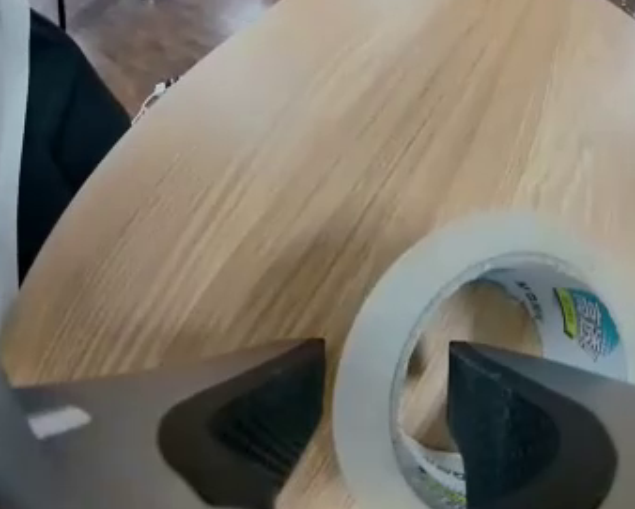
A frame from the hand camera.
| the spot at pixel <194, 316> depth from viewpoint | 13.6 cm. |
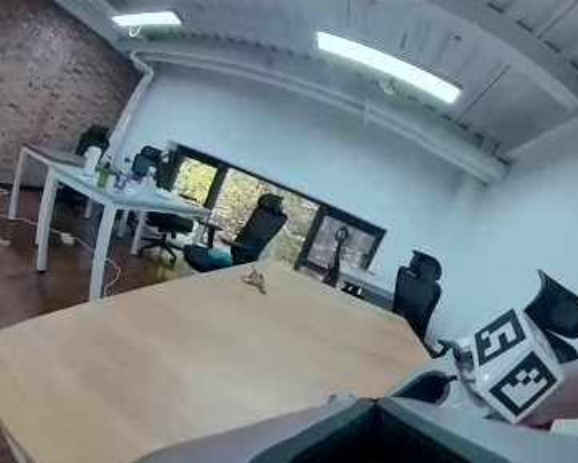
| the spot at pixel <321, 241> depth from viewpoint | 316.9 cm. |
